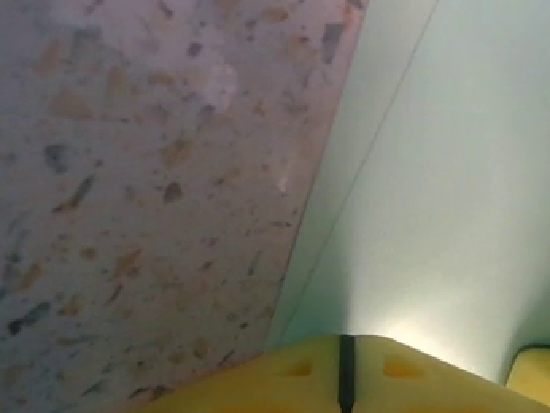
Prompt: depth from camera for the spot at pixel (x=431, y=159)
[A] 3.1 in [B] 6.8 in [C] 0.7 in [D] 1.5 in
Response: [A]

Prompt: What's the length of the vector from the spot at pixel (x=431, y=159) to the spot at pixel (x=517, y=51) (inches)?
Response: 0.7 in

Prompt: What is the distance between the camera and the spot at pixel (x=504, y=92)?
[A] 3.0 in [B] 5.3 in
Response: [A]

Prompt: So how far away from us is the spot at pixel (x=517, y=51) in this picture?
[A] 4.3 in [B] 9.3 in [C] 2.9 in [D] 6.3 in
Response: [C]

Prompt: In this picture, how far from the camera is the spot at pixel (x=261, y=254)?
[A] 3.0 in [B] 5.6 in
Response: [A]

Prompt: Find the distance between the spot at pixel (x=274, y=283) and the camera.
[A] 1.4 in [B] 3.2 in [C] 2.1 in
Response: [B]

